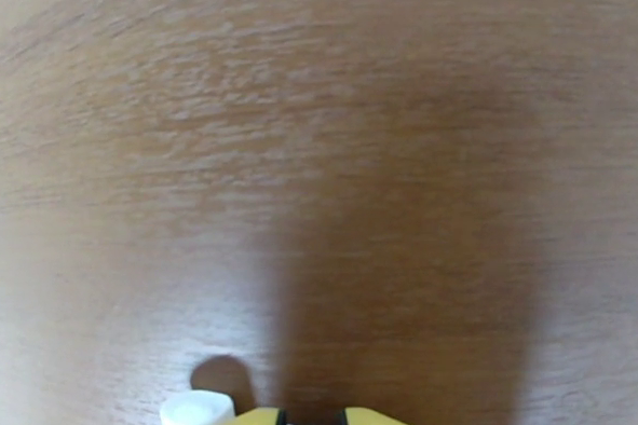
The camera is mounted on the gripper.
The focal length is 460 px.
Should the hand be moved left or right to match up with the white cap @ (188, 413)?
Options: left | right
left
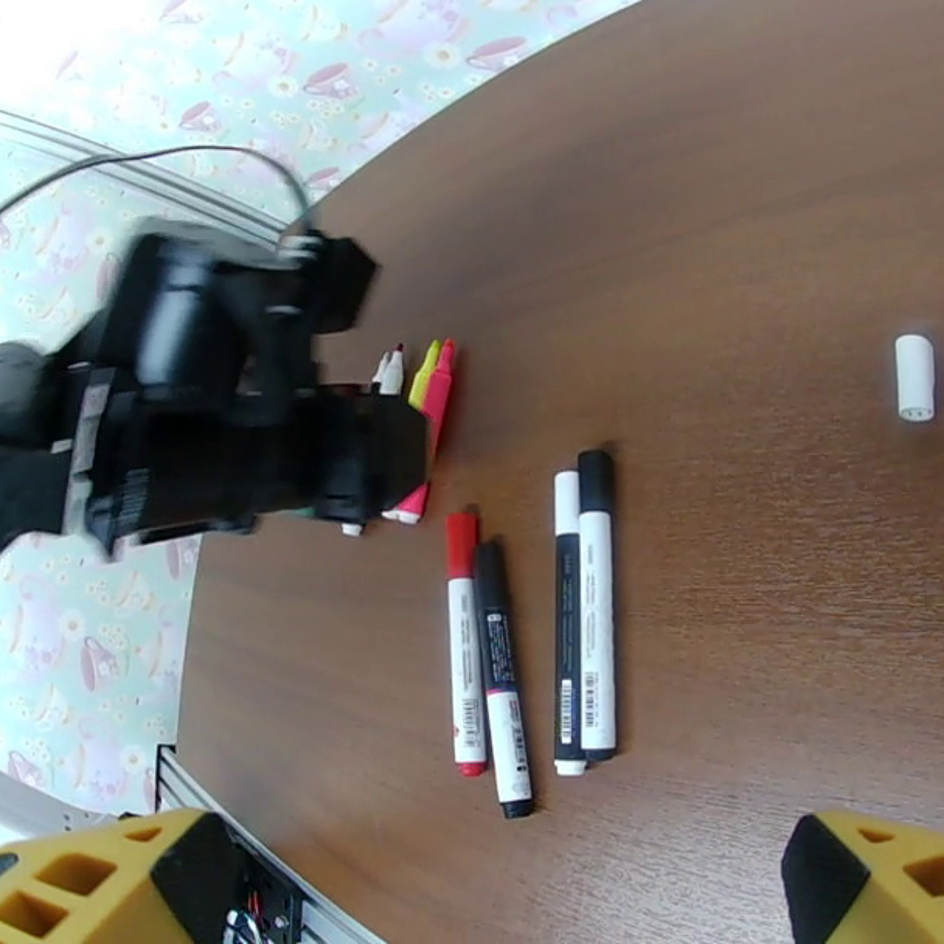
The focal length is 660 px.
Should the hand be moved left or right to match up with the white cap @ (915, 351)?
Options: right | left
right
